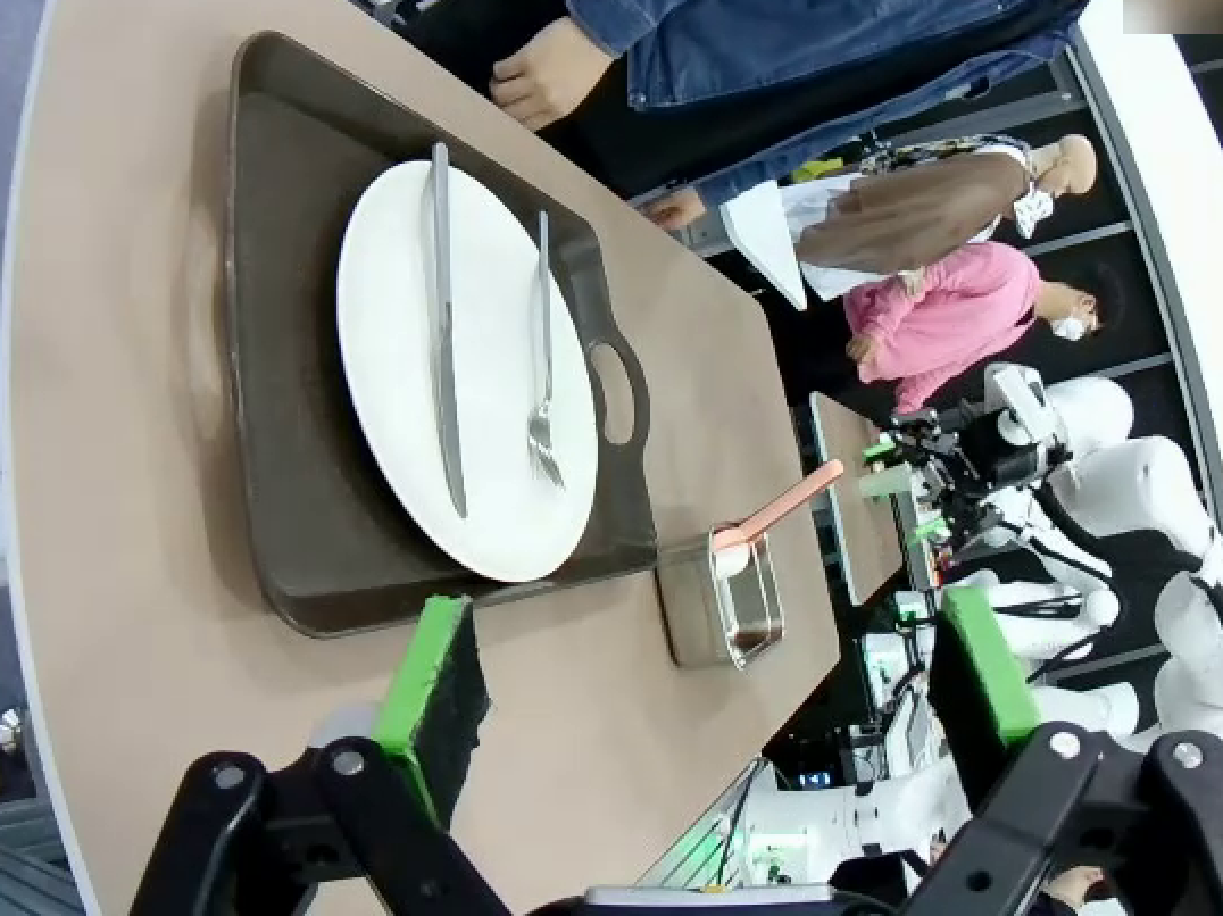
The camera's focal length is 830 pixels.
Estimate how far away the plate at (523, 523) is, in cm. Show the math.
True span ≈ 24.8 cm
Edge pixels: (398, 168), (535, 577)
Span in the image = √((535 - 398)² + (577 - 168)²) = 431 px
Distance from the camera = focal length · true span / span in the image = 830 · 24.8 / 431 = 47.8 cm
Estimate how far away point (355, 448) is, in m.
0.384
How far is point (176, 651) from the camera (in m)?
0.255
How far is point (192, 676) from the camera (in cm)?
25.9
